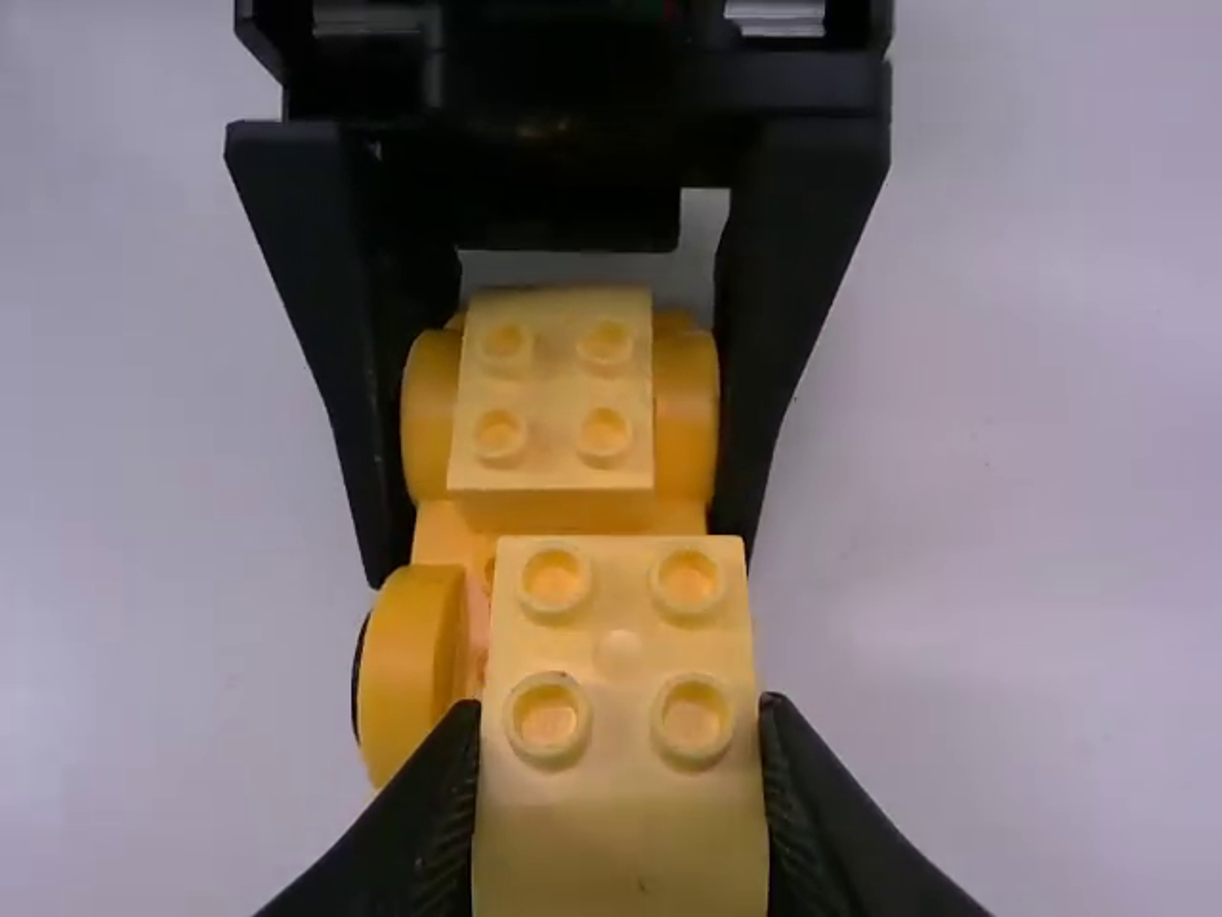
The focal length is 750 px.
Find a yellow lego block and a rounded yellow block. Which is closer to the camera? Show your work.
Yellow lego block: pixel (621, 791), depth ≈ 8.1 cm
Rounded yellow block: pixel (413, 658), depth ≈ 10.8 cm
Depths: 8.1 < 10.8
Closer: yellow lego block
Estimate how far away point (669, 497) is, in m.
0.12
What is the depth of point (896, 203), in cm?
19.8
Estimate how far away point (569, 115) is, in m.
0.11
